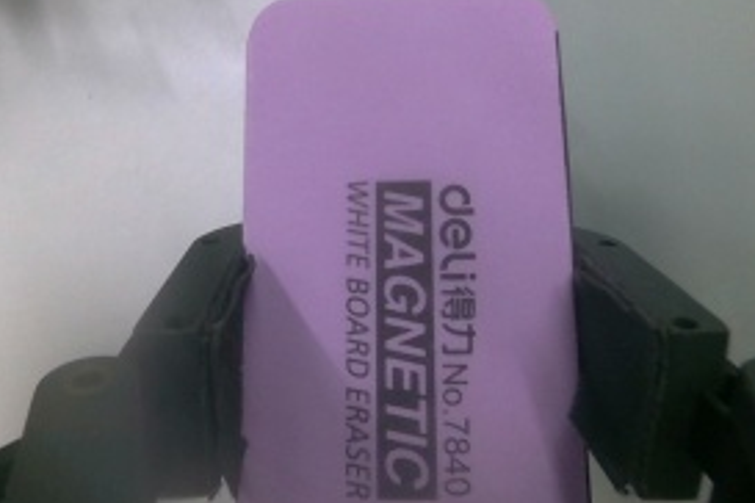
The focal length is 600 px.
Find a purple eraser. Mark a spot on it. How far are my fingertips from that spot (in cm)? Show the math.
Where the fingertips would meet: at (395, 266), depth ≈ 11.2 cm
Purple eraser: at (416, 462), depth ≈ 8.4 cm
Forward = object depth − fingertip depth = 8.4 − 11.2 = -2.8 cm
Right of the fingertips ≈ 0.1 cm
Down from the fingertips ≈ 2.6 cm
Straight-line distance = √(forward² + right² + down²) = √((-2.8)² + 0.1² + 2.6²) = 3.8 cm
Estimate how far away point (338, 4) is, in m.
0.096
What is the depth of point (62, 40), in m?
0.265
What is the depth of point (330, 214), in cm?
9.1
